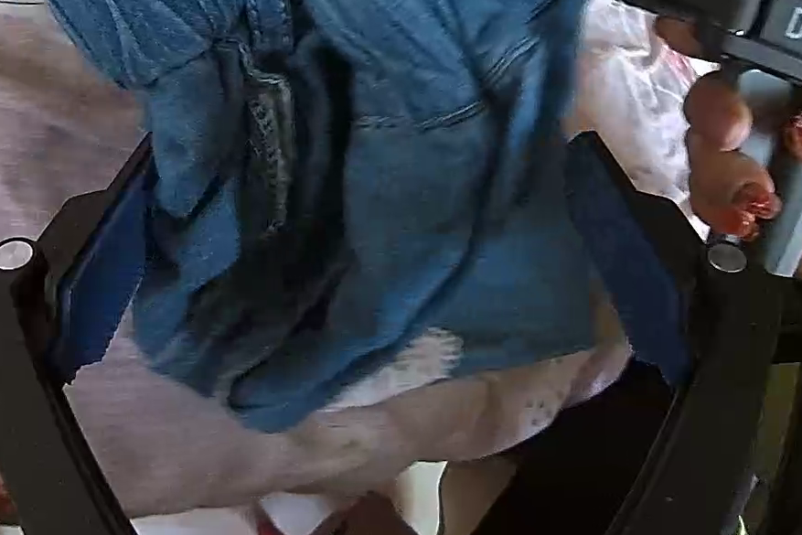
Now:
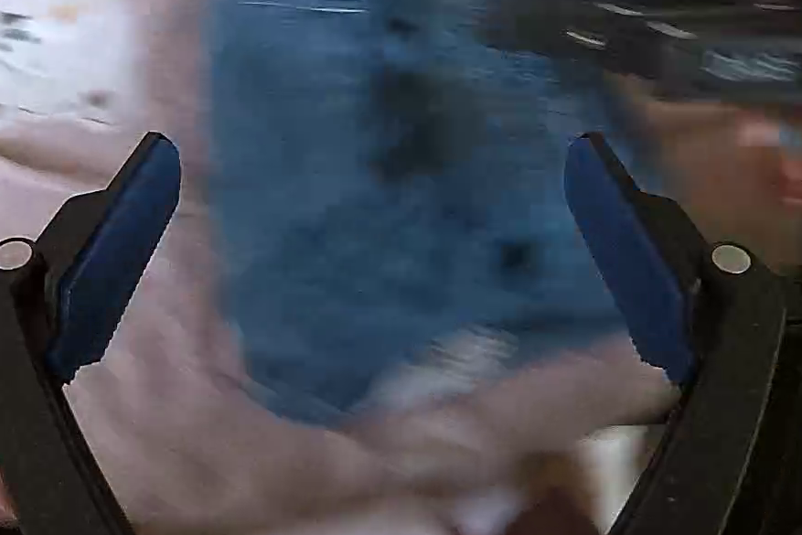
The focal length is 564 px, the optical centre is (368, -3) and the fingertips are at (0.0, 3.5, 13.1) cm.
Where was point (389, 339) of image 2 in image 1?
[342, 335]
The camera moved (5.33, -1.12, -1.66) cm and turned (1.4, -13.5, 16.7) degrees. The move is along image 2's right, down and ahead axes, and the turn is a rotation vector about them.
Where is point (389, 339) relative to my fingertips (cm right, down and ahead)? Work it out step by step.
Same point in image 1: (342, 335)
Lens distortion: significant, but it mostly cancels in the depth
Without the rotation = (342, 335) rotated by (-1.4, 13.5, -16.7) degrees = (582, 340)
Parallax in x = 582 - 389 = 193 px
Pixels from centre = 582 - 368 = 214 px
Depth = (focal length × move right - pixels from centre × move ahead) / parallax = (564 × 5.33 - 214 × (-1.66)) / 193 = (3006.12 - (-355.24)) / 193 = 3361.36 / 193 = 17.4 cm
Right of the camera ≈ 0.7 cm
Down from the camera ≈ 12.2 cm
Offset = (right, down, depth) - fingertips = (0.7, 12.2, 17.4) - (0.0, 3.5, 13.1) = (0.7, 8.7, 4.3) cm
Would closing now pinch that exact spot? no
